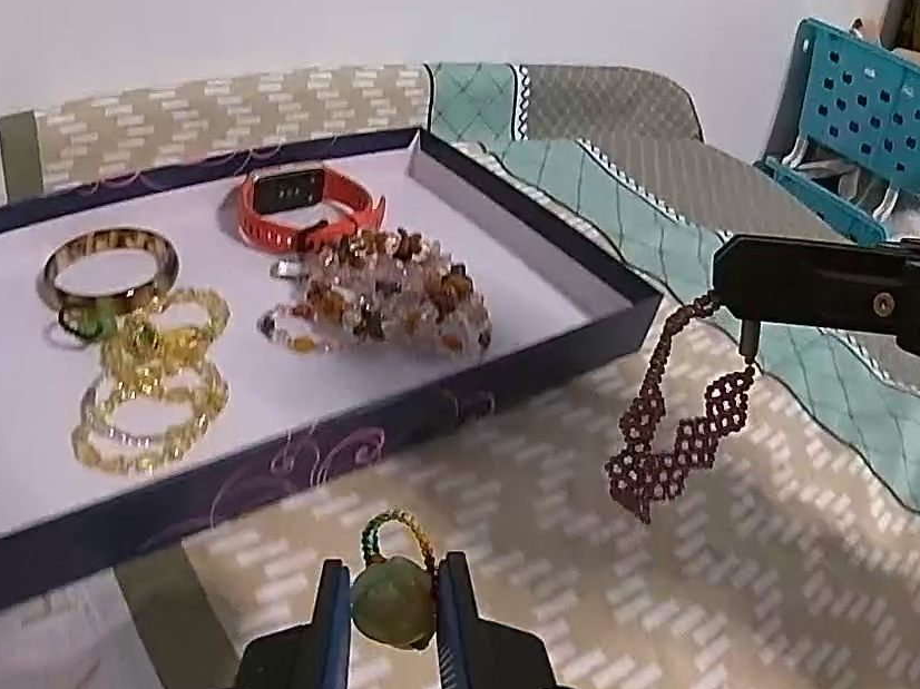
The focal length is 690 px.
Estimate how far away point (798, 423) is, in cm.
27.6
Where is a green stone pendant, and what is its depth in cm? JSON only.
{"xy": [394, 593], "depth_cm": 12.1}
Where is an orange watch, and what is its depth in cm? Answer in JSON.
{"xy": [276, 192], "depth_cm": 32.9}
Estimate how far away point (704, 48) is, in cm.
61.4
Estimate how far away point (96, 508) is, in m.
0.168
